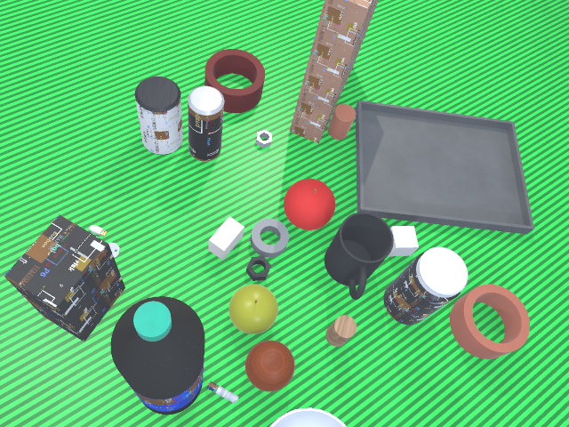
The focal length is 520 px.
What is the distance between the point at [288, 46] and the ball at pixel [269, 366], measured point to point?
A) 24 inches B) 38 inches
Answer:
A
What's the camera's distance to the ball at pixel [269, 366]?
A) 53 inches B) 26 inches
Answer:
B
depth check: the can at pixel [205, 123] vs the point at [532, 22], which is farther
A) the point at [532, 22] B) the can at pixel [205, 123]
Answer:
A
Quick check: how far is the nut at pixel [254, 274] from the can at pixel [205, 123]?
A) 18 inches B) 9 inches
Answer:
B
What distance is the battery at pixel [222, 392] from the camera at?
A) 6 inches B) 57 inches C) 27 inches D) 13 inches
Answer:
C
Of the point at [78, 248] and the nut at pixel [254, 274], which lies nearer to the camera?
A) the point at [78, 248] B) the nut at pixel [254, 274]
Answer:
A
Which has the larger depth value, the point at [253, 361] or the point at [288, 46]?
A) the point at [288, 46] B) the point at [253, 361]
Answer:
A
